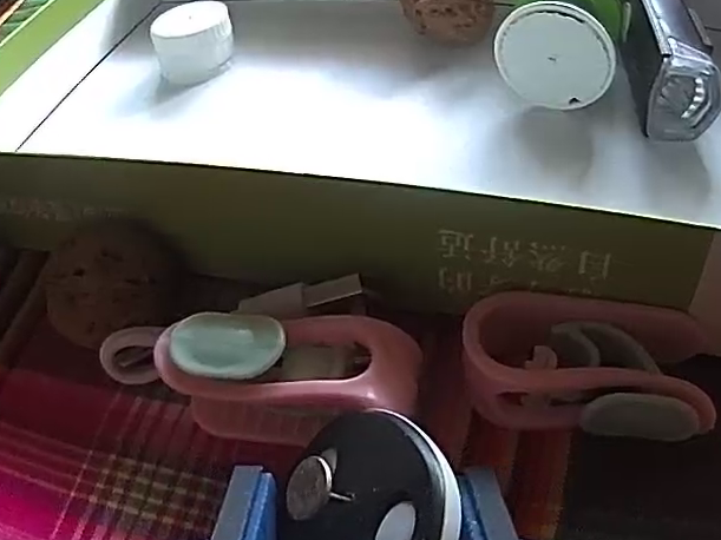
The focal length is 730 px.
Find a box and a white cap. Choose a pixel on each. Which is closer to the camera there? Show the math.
Box: at (314, 224), depth ≈ 14.2 cm
White cap: at (192, 41), depth ≈ 21.9 cm
Compare the depths: 14.2 < 21.9
Answer: box
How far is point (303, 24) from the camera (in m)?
0.245
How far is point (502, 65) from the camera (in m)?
0.191
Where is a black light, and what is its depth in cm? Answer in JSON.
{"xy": [674, 71], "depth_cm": 16.4}
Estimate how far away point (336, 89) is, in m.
0.215
